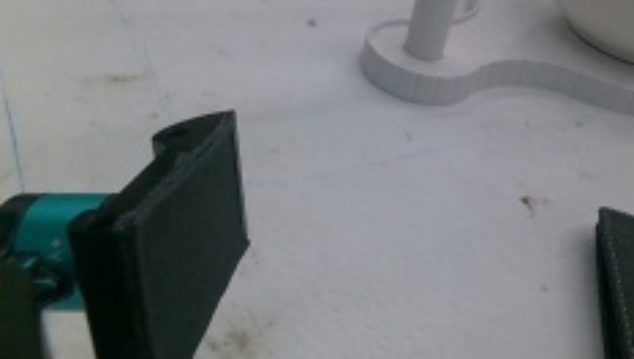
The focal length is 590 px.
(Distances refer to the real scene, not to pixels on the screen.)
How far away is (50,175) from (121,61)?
0.247ft

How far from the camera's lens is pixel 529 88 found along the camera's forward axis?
11.75 inches

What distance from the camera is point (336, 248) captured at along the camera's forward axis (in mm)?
198

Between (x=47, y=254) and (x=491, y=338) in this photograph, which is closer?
(x=47, y=254)

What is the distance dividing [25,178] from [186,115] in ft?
0.201

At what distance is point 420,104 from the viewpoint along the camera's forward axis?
272 millimetres

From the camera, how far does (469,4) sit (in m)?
0.351

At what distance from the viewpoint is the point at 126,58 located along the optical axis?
267mm

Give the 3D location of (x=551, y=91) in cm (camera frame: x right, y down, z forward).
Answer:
(12.5, -4.7, 30.0)

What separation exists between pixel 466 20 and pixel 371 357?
0.217 meters

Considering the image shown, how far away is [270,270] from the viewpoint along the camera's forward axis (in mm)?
188

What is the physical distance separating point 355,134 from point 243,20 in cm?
10.3

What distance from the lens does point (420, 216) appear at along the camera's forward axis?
0.215 meters

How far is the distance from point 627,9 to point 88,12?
26.4 centimetres

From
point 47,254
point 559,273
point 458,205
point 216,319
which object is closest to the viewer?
point 47,254

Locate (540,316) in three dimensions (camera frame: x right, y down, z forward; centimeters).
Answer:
(7.3, 4.5, 18.7)

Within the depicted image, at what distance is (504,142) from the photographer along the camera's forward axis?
258 mm

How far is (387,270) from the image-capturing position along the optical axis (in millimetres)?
193

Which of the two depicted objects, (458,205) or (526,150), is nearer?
(458,205)

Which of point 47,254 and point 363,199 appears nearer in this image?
point 47,254

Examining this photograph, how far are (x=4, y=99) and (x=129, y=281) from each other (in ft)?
0.633

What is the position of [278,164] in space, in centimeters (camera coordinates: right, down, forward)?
(-1.3, -0.6, 22.6)

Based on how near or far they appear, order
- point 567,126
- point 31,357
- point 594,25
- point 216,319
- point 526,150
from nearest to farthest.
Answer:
point 31,357, point 216,319, point 526,150, point 567,126, point 594,25
